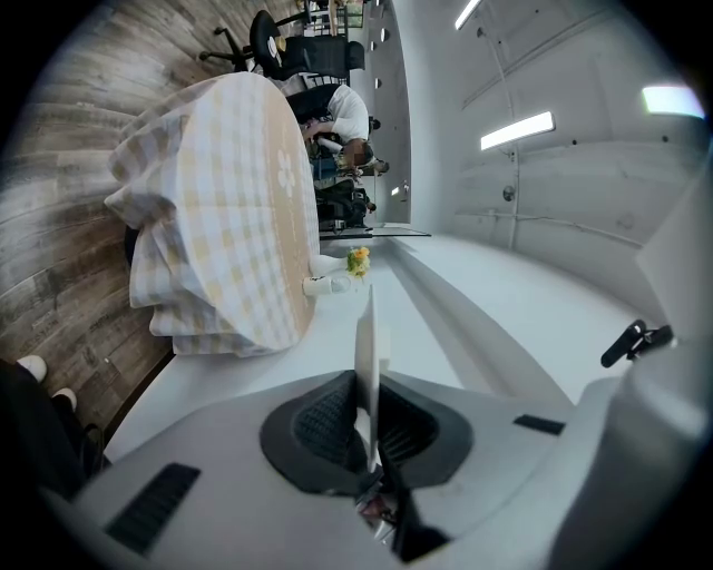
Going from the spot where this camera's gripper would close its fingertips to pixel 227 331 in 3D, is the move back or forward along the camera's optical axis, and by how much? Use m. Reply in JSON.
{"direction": "forward", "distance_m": 0.165}

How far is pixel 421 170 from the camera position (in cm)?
272.2

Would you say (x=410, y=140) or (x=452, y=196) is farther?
(x=452, y=196)

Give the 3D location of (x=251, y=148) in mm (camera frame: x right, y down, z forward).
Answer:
(-264, -336, 309)

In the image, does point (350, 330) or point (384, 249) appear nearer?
point (350, 330)

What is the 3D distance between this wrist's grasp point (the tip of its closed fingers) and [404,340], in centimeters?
62.8

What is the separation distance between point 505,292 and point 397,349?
25.27 inches

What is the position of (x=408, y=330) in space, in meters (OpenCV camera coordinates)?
(0.232, 0.215, 0.737)

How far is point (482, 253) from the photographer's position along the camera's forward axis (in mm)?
1534

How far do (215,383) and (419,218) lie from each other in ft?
11.682

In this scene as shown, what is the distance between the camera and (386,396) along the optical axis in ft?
0.264

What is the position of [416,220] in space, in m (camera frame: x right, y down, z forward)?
(1.155, -1.236, 3.112)

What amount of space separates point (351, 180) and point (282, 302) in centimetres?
180.1

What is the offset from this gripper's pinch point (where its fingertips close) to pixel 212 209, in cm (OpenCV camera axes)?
(-26.0, -18.1, 11.4)

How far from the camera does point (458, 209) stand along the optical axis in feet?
9.614

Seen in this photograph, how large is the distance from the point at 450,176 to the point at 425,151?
683 mm

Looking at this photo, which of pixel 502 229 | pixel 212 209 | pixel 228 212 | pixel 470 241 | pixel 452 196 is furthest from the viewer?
pixel 452 196

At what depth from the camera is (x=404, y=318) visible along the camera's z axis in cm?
82.1

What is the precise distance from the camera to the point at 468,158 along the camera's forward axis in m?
2.393

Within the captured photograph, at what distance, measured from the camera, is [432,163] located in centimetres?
263.6

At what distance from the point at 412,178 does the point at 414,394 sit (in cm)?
356.2

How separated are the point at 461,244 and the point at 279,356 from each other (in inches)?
92.11

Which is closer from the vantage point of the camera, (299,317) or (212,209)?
(212,209)

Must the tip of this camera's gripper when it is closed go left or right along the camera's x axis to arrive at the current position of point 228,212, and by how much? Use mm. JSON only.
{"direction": "left", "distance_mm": 261}

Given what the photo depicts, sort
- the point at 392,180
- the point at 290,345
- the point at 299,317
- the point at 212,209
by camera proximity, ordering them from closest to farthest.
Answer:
the point at 212,209
the point at 290,345
the point at 299,317
the point at 392,180

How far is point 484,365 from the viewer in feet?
1.641

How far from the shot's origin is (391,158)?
4379 mm
